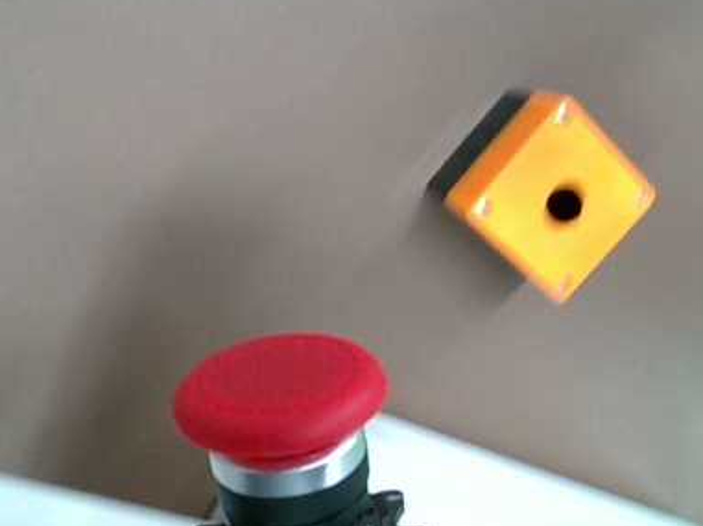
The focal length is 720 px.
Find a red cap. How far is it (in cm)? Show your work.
Pixel: (272, 401)
Opposite edges: (174, 402), (382, 402)
Apparent size = 382 - 174 = 208 px
True size ~ 3.8 cm
Depth = focal length * true size / apparent size = 720 * 3.8 / 208 = 13.2 cm
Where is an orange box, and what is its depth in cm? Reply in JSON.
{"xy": [539, 179], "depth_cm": 35.2}
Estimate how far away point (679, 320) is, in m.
0.482
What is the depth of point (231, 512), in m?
0.134
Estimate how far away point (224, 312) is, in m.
0.400
